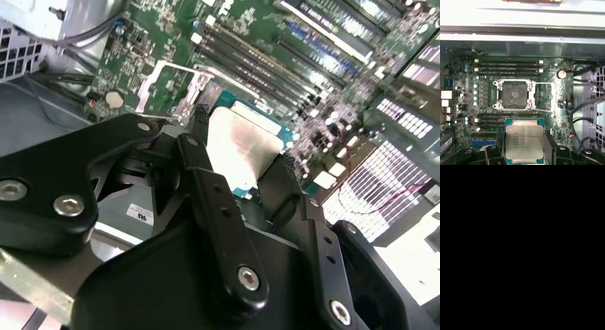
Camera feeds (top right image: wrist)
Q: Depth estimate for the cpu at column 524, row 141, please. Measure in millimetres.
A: 151 mm
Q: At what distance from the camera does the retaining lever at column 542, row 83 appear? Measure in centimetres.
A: 33.2 cm
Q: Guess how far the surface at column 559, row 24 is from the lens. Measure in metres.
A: 0.182 m
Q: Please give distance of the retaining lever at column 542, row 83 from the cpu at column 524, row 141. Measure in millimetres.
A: 197 mm
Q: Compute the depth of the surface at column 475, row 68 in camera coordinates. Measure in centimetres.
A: 30.1 cm
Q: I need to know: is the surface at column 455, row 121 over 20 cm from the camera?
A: yes
